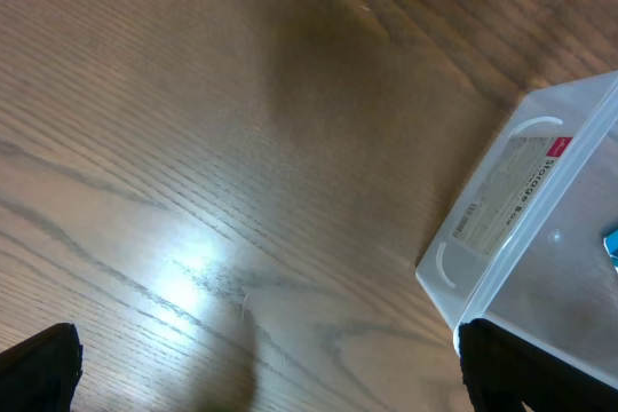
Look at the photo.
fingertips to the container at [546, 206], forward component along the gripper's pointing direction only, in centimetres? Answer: 9.5 cm
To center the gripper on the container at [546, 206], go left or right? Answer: right
